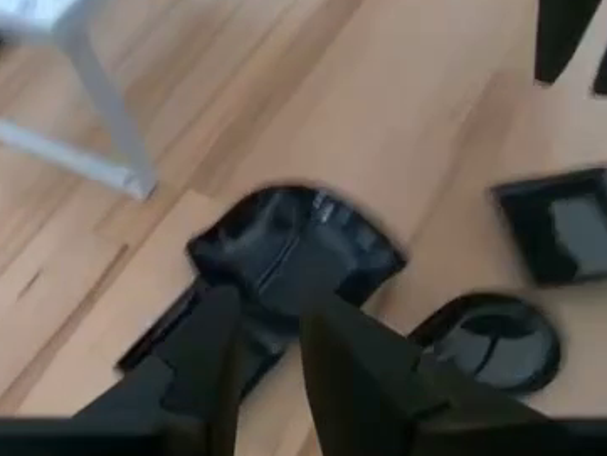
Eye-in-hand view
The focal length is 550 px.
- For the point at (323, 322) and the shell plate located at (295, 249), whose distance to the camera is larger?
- the shell plate located at (295, 249)
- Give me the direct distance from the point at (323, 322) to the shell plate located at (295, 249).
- roughly 20.3 cm
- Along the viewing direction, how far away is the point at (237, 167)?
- It's 34.7 cm away.
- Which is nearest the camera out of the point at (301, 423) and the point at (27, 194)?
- The point at (301, 423) sits closer.
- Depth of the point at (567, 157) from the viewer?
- Maybe 33.1 cm.
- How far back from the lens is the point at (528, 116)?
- 34.9 cm.
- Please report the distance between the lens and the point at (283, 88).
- I'd estimate 38.2 cm.
